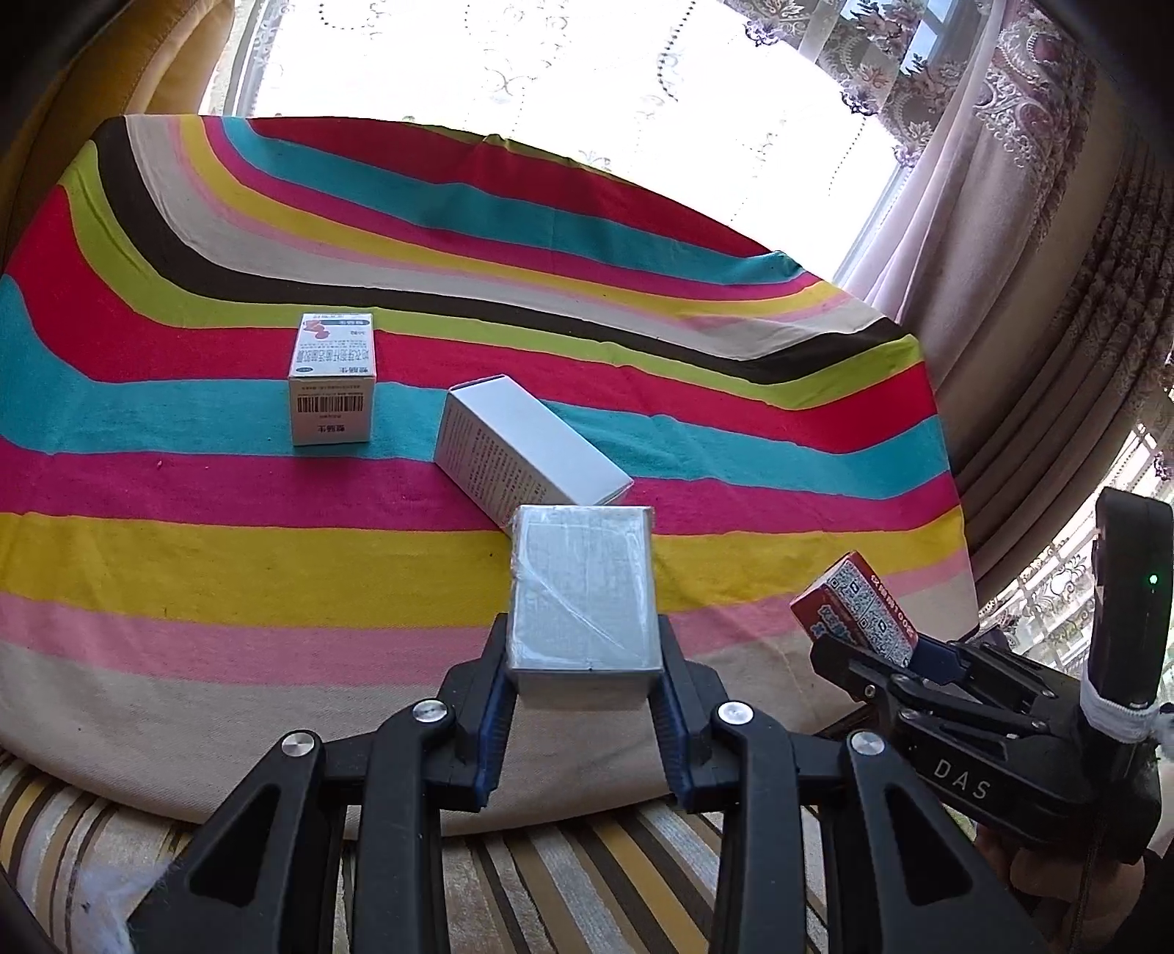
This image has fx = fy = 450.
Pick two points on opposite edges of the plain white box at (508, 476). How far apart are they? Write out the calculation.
Real size ≈ 5.1 cm
Edges: (481, 509), (558, 417)
Size in the image = √((558 - 481)² + (509 - 417)²) = 120 px
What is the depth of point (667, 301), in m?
0.52
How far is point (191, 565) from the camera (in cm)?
12.4
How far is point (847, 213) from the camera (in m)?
0.55
